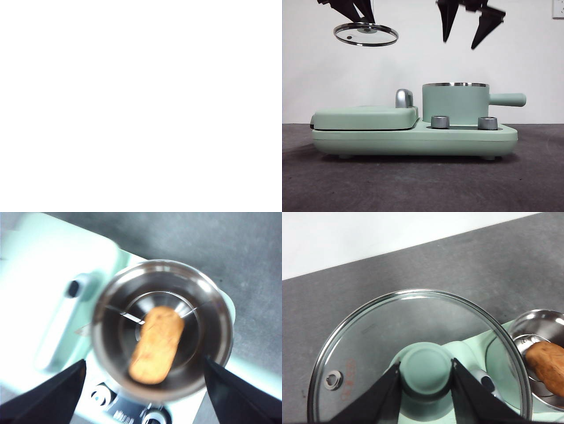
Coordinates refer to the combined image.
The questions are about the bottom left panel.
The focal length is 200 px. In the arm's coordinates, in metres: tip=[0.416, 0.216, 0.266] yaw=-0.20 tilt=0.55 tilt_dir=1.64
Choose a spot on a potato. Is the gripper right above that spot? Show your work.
Potato: at (157, 344)
Spot straight below the gripper: (158, 358)
Gap right in the picture ≈ -0.001 m
Gap up in the picture ≈ 0.014 m
Picture right, in the arm's axes = (cos(yaw), sin(yaw)) = (cos(-0.20), sin(-0.20)) = (0.980, -0.199)
Picture up, in the arm's axes = (-sin(yaw), cos(yaw)) = (0.199, 0.980)
Move = gap right * picture right + gap up * picture up = -0.001 * (0.980, -0.199) + 0.014 * (0.199, 0.980) = (0.002, 0.014) m
New position = tip + move = (0.416, 0.216) + (0.002, 0.014) = (0.418, 0.230) m
Length of the move = sqrt(0.002^2 + 0.014^2) = 0.014 m
Lined up (within 0.02 m)? 0.014 < 0.02, so yes
